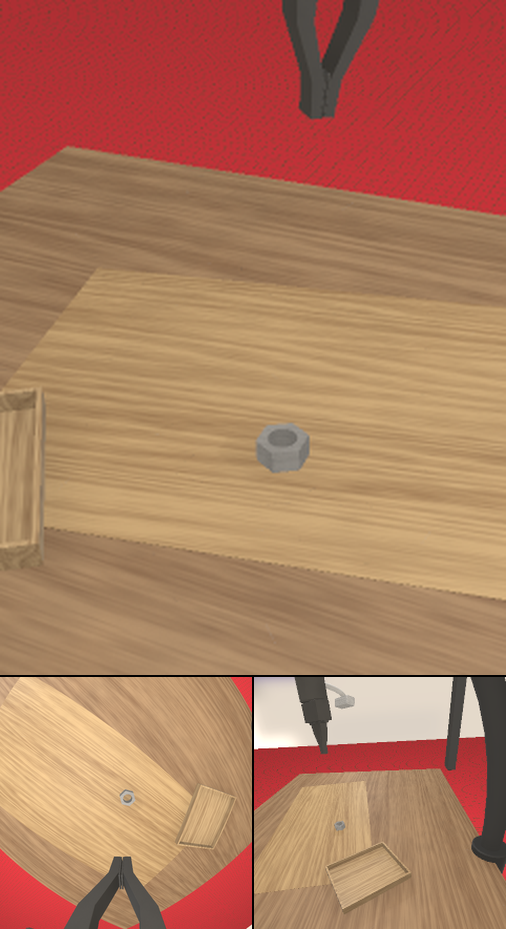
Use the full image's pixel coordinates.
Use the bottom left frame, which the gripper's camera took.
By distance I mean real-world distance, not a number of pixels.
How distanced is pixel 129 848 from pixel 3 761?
16.15 inches

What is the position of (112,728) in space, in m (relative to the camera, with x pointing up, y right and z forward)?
(0.163, -0.030, 0.334)

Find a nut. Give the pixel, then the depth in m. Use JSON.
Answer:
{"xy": [128, 801], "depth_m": 0.380}

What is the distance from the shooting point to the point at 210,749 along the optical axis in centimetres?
36.3

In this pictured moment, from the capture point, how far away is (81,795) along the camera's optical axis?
377mm

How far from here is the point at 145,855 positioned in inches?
17.58

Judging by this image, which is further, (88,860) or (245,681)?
(245,681)

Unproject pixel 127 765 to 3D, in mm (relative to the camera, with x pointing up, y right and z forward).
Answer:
(85, 4, 363)

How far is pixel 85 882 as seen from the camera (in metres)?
0.466

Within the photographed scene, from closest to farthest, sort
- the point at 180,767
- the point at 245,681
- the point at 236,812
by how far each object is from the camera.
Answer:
the point at 180,767
the point at 236,812
the point at 245,681

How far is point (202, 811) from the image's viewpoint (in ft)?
1.355

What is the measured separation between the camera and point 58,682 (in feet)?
0.934

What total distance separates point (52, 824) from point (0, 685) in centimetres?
40.9

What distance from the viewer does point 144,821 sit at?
0.411 m

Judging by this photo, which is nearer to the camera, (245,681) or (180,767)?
(180,767)

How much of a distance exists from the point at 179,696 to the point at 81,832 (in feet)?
1.366

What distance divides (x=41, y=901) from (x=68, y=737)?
1.701 meters

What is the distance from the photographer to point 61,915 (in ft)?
4.606

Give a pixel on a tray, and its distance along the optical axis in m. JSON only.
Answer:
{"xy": [205, 817], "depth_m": 0.421}
